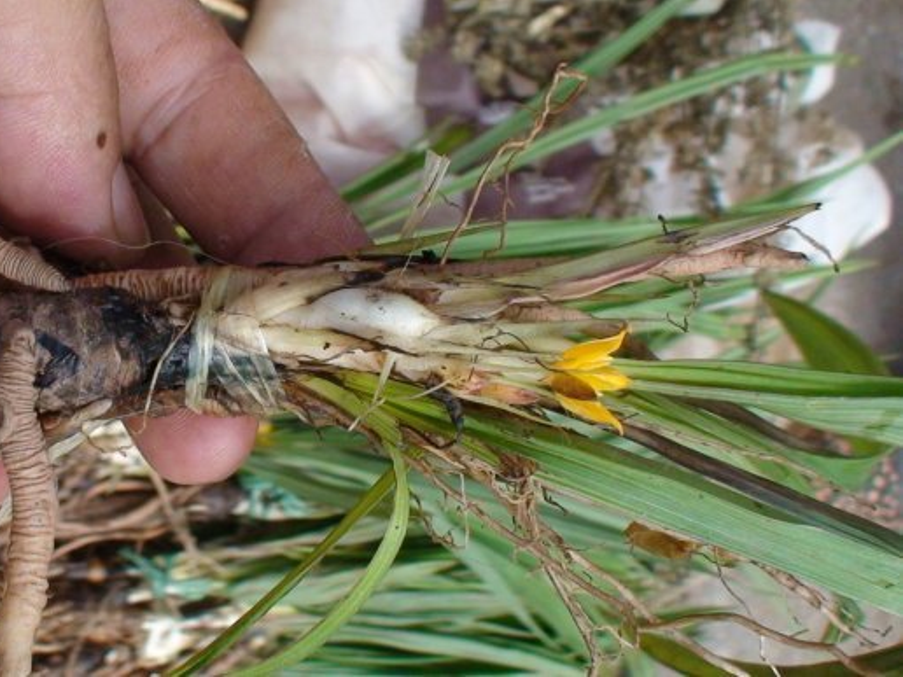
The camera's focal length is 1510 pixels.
Operator: which one is more distant the green grass blade located at (597, 123) or the yellow flower
Format: JSON
Robot: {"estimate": "green grass blade"}
